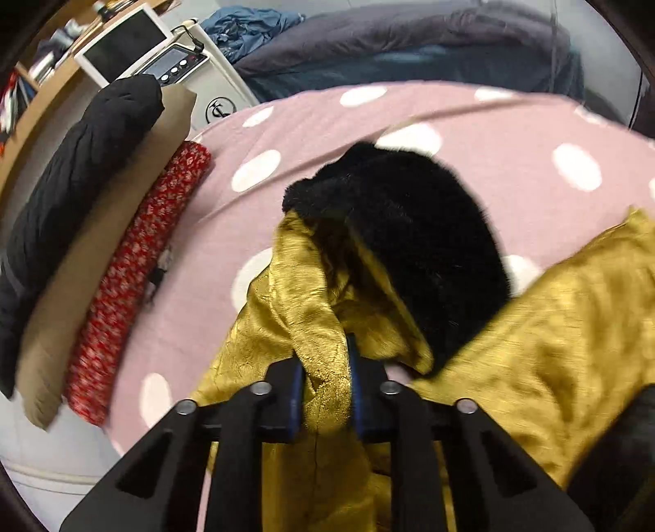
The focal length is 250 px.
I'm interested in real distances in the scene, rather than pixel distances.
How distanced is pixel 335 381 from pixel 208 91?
40.21 inches

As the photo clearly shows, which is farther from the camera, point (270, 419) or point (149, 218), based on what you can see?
point (149, 218)

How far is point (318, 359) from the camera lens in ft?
0.312

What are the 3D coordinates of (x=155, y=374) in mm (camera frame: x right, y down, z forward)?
(-204, 119, 228)

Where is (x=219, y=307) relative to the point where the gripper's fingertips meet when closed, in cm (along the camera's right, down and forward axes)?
(-10.6, -0.1, 9.9)

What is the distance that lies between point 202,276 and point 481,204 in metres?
0.289

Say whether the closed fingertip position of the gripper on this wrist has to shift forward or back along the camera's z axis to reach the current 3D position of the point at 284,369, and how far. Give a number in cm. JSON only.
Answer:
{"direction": "back", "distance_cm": 3.9}

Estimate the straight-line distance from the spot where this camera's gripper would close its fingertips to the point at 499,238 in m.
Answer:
0.150

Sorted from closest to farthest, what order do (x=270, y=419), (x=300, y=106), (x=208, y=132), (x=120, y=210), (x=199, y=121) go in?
(x=270, y=419) → (x=120, y=210) → (x=300, y=106) → (x=208, y=132) → (x=199, y=121)

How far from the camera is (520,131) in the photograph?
0.188 metres

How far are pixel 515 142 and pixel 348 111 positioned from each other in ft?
0.729

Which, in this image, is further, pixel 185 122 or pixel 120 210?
pixel 185 122

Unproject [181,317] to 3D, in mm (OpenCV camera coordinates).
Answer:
(-164, 50, 246)

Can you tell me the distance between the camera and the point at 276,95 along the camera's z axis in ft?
3.496

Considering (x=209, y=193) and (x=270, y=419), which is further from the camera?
(x=209, y=193)

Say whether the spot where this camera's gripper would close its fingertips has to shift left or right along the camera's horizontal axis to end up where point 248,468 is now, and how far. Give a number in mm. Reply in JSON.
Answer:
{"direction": "left", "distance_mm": 19}

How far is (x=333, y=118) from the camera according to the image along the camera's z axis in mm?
299

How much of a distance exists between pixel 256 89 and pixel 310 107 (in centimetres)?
110.1

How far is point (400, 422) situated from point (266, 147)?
360mm

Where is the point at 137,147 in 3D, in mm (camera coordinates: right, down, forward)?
(-235, -156, 214)

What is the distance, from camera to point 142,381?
0.232 m

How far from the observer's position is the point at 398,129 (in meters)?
0.244

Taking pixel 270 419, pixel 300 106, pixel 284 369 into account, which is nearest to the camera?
pixel 270 419

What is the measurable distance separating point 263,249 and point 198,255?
102mm

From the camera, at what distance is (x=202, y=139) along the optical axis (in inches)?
17.83

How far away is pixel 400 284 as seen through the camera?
11.4cm

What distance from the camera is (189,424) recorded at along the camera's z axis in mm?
57
